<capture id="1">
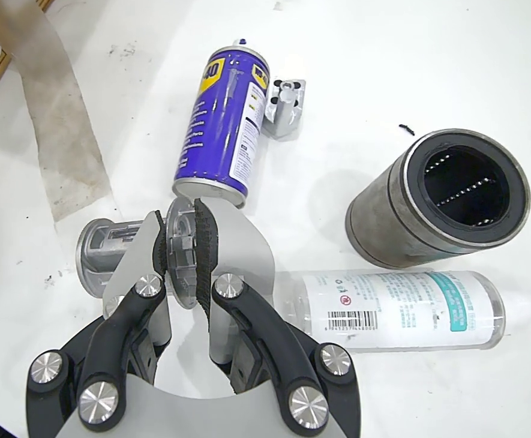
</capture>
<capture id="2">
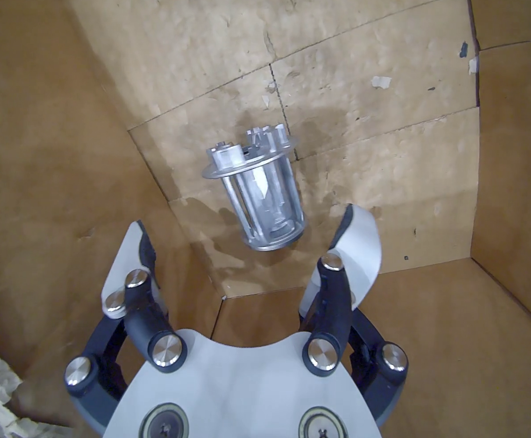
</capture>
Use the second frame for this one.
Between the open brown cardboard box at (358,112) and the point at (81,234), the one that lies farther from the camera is the open brown cardboard box at (358,112).
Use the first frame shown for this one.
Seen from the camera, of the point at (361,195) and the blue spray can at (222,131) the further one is the point at (361,195).
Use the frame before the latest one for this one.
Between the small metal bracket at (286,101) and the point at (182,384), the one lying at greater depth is the small metal bracket at (286,101).
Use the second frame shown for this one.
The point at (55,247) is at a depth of 91 millimeters.
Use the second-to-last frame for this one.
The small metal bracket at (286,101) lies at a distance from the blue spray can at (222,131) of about 58 millimeters.
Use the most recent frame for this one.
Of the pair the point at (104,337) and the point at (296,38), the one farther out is the point at (296,38).
